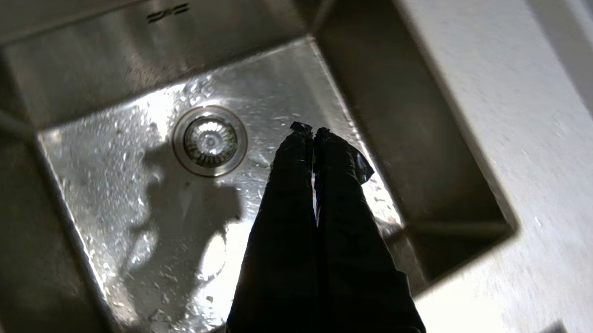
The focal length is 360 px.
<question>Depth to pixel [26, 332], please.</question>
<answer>13.2 inches.</answer>
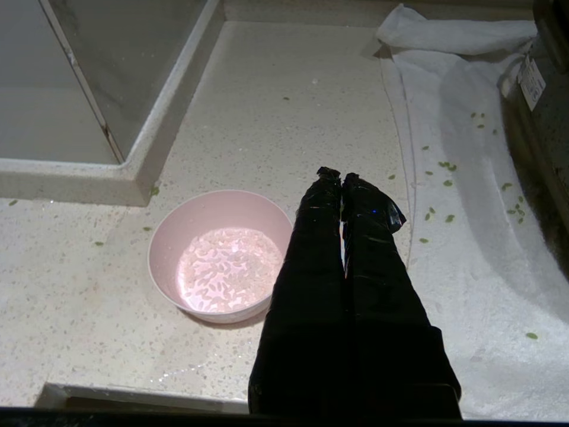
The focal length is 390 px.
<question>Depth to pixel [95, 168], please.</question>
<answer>15.1 inches.</answer>
